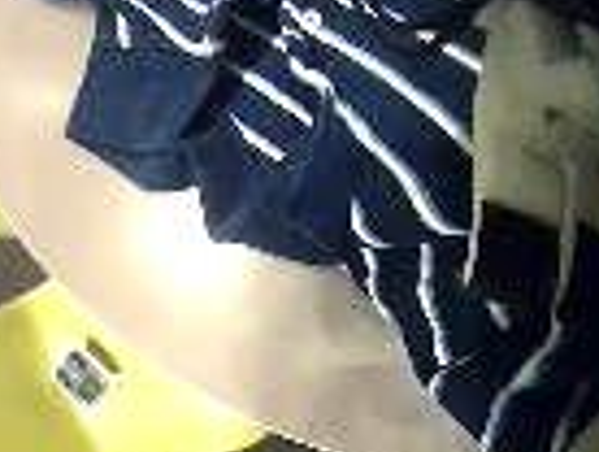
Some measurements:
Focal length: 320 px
[request] Please identify which of the spot at pixel (58, 275) and the spot at pixel (2, 410) is nearest the camera.
[reply] the spot at pixel (58, 275)
[request] What's the 3D distance the spot at pixel (58, 275) to the spot at pixel (2, 410) in millimetres?
[reply] 552 millimeters
[request] How much is the distance from the spot at pixel (58, 193) to the spot at pixel (15, 397) in millimetres?
[reply] 615 millimeters
[request] What is the direct line distance between the spot at pixel (323, 393) and the spot at pixel (6, 267) in millimetres?
[reply] 1564 millimeters
